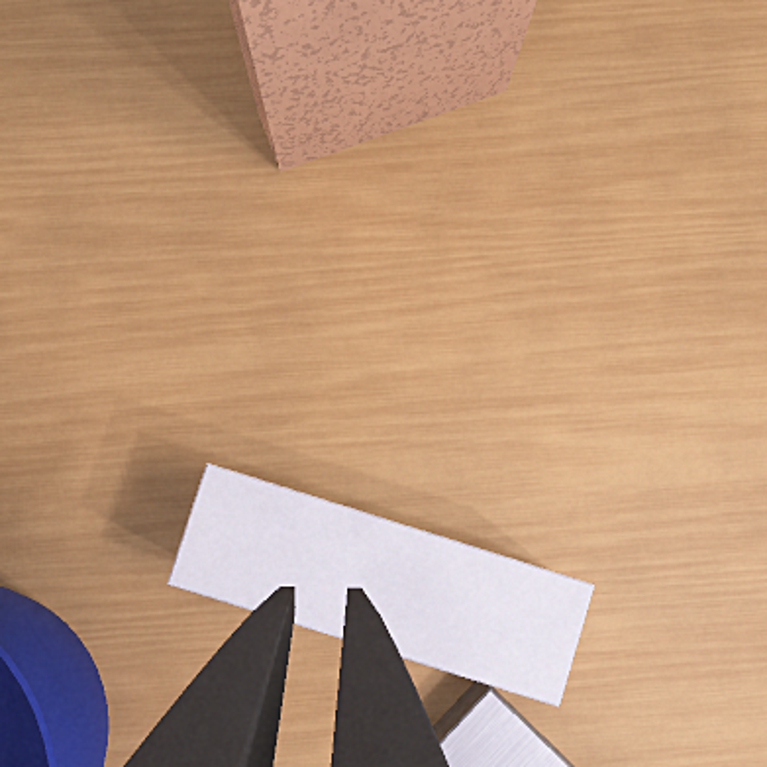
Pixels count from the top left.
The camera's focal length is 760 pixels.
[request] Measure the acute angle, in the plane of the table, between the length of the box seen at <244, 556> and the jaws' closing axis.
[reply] 16°
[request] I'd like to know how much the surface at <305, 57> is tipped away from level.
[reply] 90°
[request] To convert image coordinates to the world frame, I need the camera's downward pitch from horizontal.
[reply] 80°
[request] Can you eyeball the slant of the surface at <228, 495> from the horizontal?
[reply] 0°
